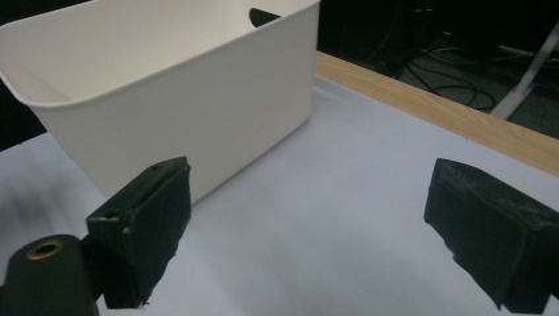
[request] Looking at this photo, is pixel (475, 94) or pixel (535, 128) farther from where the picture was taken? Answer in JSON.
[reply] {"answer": "pixel (475, 94)"}
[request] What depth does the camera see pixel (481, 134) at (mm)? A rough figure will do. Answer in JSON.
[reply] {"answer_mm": 366}
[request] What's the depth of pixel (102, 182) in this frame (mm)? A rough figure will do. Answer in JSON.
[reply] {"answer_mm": 205}
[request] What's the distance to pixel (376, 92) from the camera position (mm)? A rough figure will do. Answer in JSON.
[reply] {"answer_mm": 444}
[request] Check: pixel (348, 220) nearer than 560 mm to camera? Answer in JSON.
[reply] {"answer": true}
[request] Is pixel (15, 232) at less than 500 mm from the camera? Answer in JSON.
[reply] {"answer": true}
